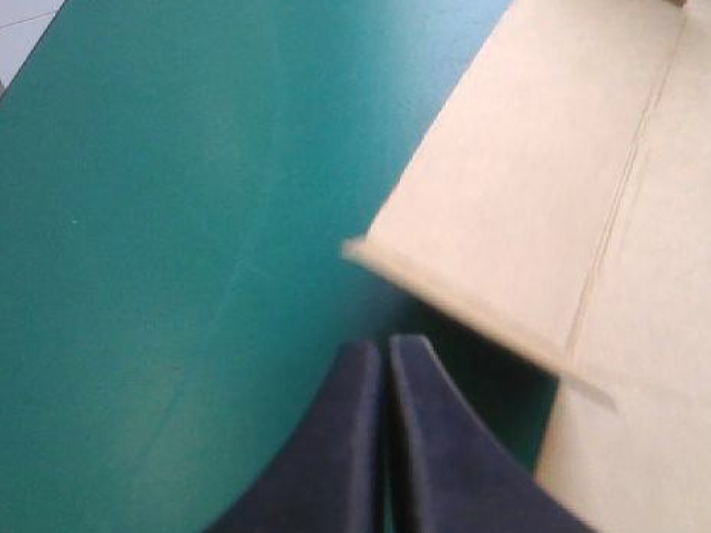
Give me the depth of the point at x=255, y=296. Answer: 35.6 cm.
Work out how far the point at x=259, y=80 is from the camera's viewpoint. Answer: 47.7 cm.
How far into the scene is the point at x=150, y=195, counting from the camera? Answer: 41.4 cm.
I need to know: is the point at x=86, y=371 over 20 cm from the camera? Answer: Yep.
